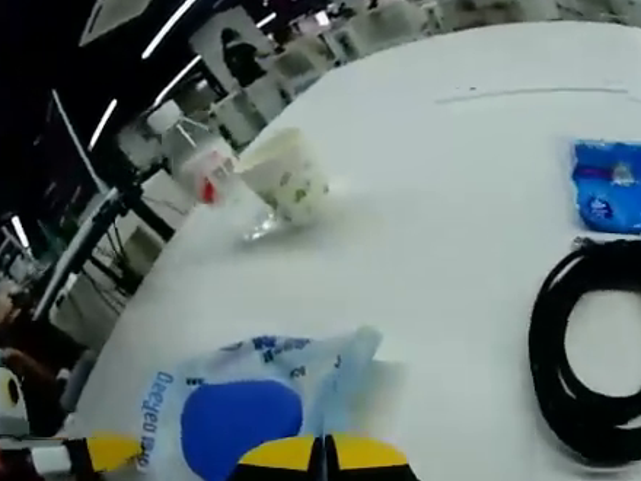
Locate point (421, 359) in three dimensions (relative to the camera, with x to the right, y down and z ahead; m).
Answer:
(0.055, 0.062, 0.150)

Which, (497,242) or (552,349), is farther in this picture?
(497,242)

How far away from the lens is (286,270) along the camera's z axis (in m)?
0.270

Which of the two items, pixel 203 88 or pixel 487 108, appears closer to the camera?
pixel 487 108

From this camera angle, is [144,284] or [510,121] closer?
[510,121]

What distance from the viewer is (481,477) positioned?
90 millimetres

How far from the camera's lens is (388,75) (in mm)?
587

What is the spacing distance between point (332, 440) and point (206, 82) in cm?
549.8

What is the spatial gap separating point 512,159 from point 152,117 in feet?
1.082

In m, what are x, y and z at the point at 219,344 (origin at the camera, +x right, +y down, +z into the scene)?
(-0.089, 0.089, 0.248)

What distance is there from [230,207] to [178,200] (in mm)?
1766

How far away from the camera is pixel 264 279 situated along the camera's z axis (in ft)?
0.914

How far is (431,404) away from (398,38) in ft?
8.644

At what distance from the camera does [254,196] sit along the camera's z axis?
0.318 metres

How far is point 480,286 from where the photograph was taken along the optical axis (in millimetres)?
162

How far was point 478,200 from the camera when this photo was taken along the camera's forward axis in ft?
0.690

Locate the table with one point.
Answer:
(462,187)

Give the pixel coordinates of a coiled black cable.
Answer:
(622, 349)

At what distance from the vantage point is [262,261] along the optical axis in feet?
0.989
